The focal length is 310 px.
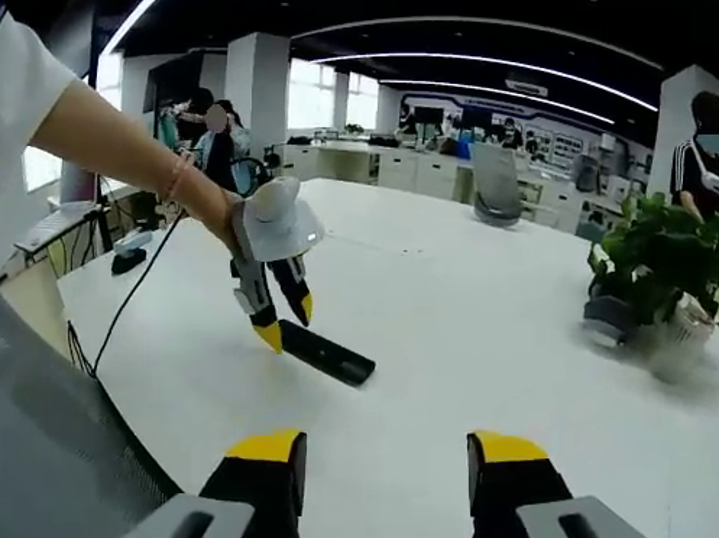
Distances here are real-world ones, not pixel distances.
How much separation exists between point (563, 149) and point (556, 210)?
3150 mm

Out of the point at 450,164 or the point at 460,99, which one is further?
the point at 460,99

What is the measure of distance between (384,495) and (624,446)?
0.292 meters

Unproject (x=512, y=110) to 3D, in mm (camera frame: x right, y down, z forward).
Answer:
(2667, -2950, 4454)

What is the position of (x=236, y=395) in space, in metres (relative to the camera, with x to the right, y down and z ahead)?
(-0.141, 0.138, 0.300)

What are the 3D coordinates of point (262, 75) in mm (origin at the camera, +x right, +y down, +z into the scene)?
(-1356, -2622, 3362)

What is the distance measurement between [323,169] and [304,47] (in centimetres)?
263.4

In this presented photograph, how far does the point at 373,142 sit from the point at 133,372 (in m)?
3.639

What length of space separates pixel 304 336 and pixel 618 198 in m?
3.347

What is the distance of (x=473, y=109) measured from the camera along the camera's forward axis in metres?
4.686

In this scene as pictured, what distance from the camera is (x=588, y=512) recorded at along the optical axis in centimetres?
3.7

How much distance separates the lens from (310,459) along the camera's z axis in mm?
238

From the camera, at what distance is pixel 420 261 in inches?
24.64

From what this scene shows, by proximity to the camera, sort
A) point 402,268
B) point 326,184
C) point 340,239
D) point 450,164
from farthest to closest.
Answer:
point 450,164, point 326,184, point 340,239, point 402,268

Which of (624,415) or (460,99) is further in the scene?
(460,99)

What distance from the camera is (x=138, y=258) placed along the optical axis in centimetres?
56.5

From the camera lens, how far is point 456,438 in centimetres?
25.7

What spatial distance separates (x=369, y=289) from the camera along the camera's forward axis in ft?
1.682

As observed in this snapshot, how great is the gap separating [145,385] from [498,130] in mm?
5584

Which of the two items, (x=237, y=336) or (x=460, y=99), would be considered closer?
(x=237, y=336)

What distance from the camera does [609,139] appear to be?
315.9 cm

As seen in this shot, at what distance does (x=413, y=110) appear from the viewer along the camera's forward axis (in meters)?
4.972

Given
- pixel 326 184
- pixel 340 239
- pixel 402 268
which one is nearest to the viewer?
pixel 402 268
